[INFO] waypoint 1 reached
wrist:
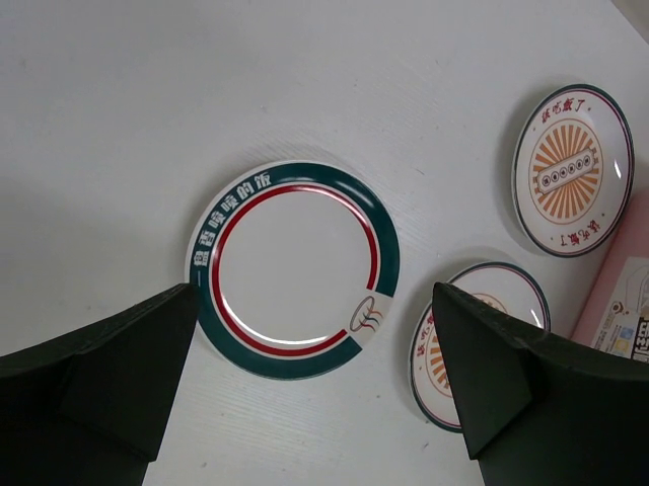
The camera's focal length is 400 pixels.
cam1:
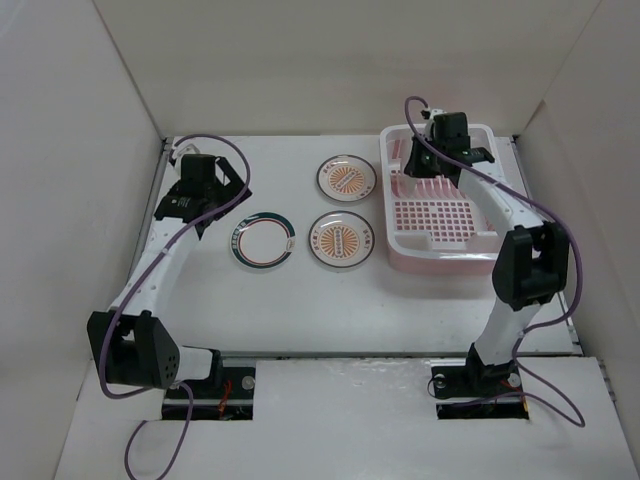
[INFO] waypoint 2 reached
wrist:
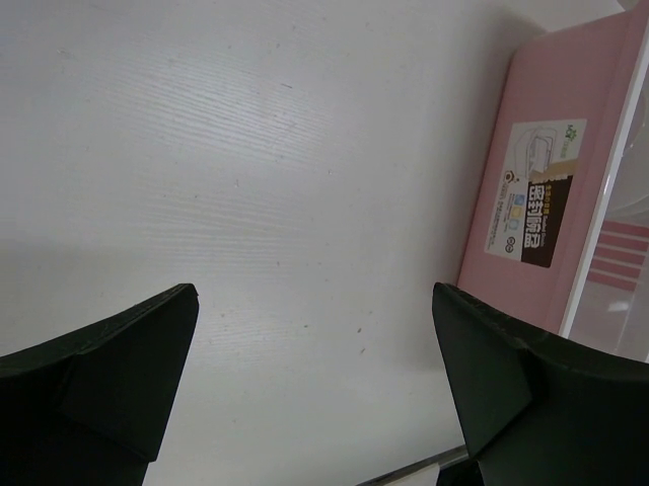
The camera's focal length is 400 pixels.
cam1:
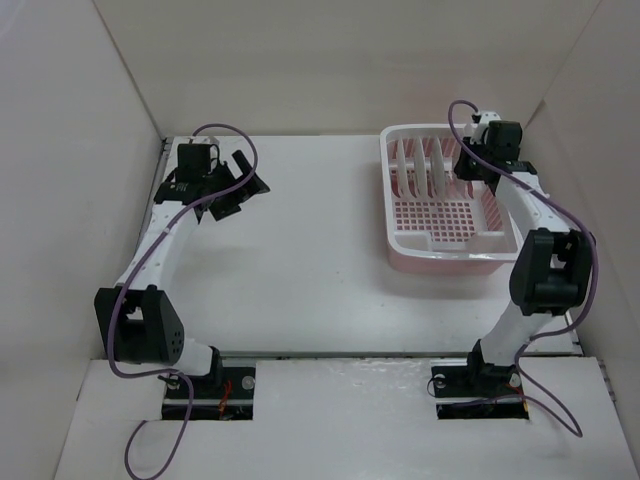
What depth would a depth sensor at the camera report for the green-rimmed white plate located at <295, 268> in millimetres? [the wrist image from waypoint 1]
328 millimetres.
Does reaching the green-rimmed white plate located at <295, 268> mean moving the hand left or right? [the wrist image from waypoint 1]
Left.
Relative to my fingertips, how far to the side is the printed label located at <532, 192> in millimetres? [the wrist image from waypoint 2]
Right: 223 millimetres.
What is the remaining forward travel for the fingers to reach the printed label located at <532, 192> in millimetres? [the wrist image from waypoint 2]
225 millimetres.
